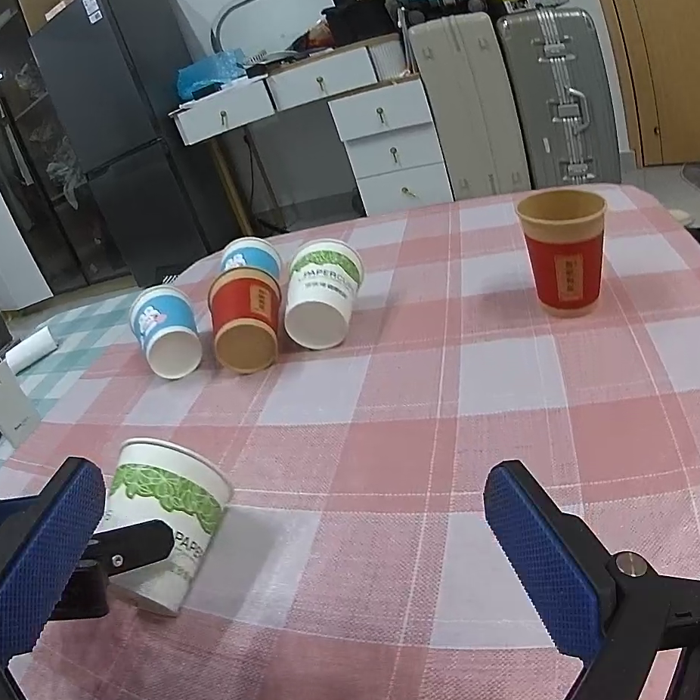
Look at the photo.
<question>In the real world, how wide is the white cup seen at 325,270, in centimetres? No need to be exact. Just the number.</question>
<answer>6</answer>
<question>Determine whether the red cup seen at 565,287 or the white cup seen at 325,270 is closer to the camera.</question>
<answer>red cup</answer>
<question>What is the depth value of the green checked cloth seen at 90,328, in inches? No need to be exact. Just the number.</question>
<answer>39</answer>
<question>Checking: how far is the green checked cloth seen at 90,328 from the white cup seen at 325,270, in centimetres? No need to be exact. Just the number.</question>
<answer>75</answer>
